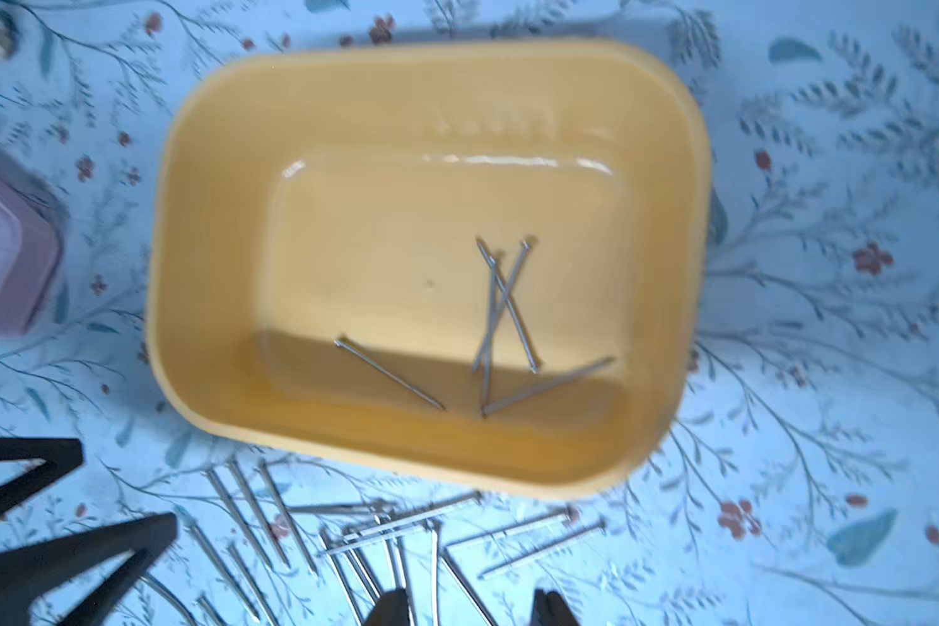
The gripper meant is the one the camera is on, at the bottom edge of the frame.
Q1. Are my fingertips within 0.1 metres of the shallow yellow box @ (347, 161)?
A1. no

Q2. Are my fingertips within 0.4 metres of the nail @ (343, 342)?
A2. yes

